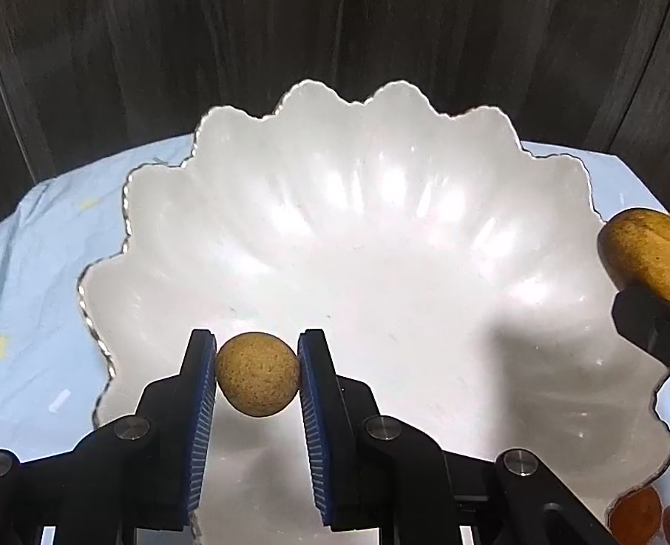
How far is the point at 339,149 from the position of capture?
10.62 inches

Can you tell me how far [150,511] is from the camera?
0.062 m

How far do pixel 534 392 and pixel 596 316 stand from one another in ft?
0.184

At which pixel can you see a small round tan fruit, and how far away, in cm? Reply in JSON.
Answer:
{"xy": [256, 374], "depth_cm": 10.6}

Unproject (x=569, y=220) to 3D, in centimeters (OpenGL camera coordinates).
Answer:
(14.4, 2.8, -25.1)

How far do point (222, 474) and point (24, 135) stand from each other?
326 mm

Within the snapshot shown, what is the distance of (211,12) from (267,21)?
0.084 m

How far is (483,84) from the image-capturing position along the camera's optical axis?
0.479 m

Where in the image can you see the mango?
[669,269]

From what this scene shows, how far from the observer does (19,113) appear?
0.292 metres

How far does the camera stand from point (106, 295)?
0.532 feet

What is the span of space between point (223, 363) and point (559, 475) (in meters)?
0.173

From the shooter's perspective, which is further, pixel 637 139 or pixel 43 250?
pixel 637 139

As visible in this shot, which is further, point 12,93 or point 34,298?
point 12,93

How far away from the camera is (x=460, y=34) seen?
0.458 m

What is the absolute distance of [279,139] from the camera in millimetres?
252

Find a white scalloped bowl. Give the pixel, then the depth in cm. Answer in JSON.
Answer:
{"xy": [373, 198], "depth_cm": 28.1}

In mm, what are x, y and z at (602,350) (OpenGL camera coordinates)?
(149, -45, -218)

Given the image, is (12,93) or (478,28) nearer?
(12,93)

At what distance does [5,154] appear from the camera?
0.302 m
